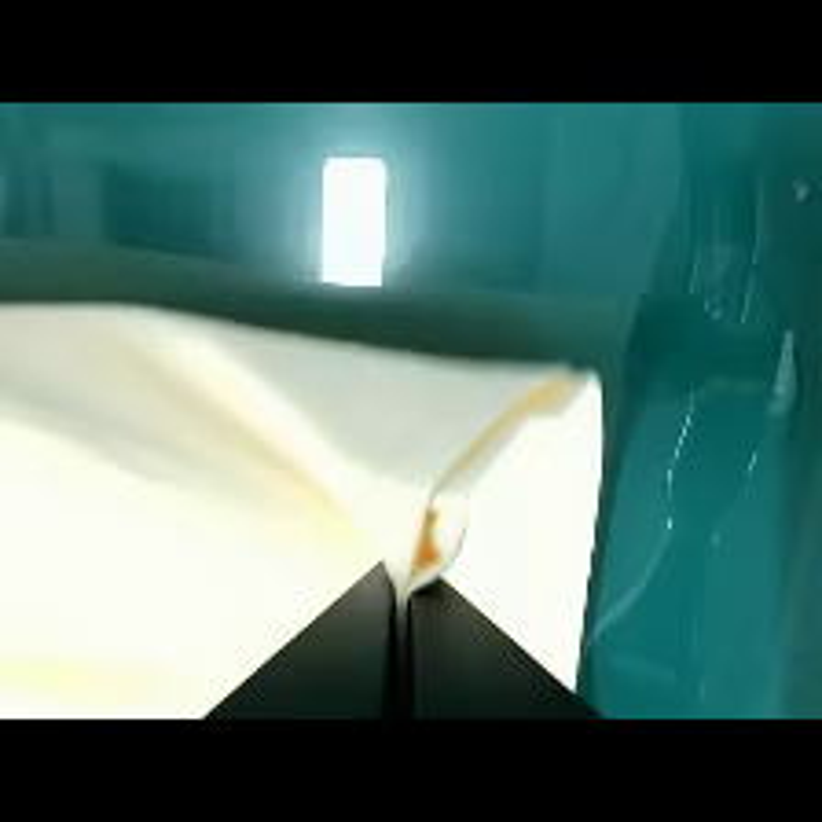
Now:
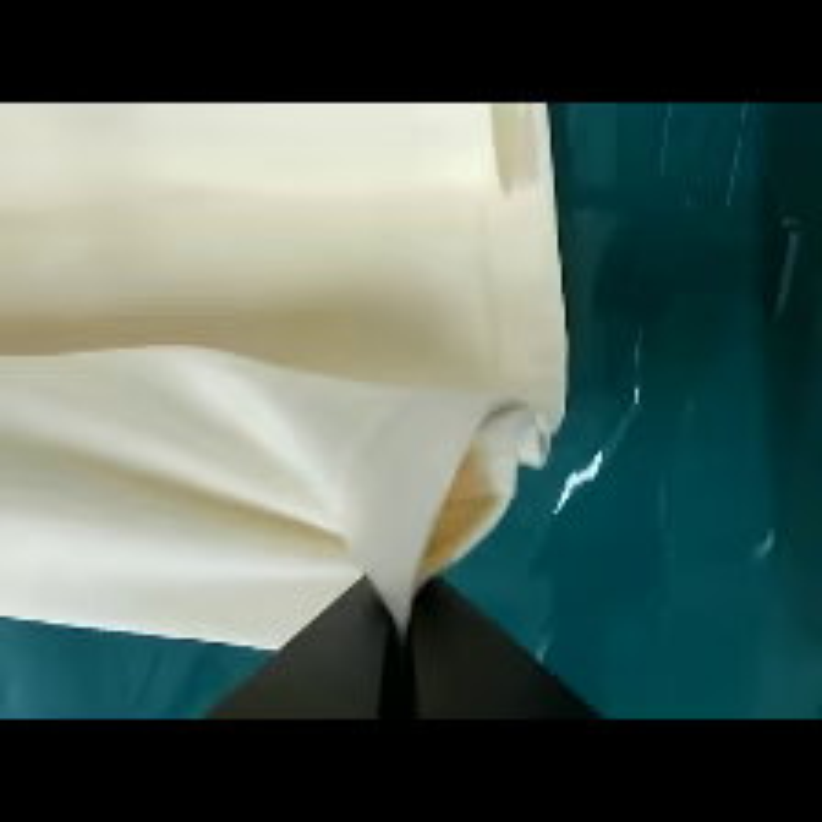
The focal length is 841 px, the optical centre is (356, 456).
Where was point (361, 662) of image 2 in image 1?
on the gripper
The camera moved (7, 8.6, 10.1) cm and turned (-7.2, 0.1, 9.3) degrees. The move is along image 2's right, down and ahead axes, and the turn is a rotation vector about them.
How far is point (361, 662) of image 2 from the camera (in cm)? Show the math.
In image 1: it moves with the camera, so can't triangulate
Estimated depth ≈ 11.9 cm
